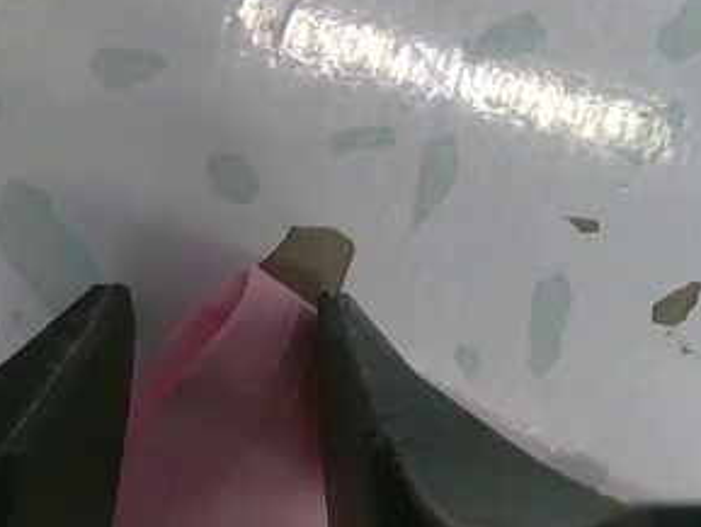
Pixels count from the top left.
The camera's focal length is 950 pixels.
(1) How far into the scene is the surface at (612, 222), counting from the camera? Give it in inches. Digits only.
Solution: 6.5
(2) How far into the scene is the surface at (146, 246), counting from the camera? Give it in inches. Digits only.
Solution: 5.9
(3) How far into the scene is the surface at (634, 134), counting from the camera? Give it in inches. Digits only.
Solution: 6.4
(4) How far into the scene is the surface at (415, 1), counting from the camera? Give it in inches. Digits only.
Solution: 5.8
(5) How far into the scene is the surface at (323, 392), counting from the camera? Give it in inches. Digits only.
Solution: 5.5
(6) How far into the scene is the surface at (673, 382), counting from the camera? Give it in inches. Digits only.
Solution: 6.9
